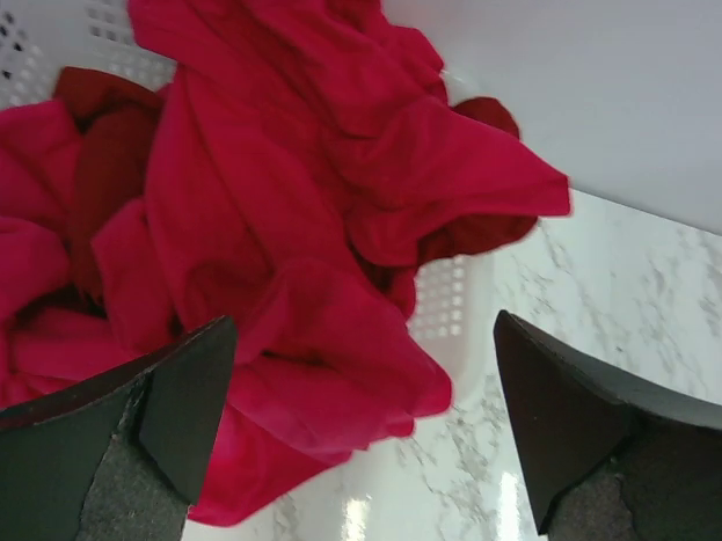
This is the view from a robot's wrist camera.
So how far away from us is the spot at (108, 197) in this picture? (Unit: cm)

27.5

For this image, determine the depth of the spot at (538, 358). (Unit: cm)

11.1

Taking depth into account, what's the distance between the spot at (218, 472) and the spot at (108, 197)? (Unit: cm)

19.4

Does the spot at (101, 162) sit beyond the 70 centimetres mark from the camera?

no

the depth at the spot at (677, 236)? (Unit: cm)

54.2

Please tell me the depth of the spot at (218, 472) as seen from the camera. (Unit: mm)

312

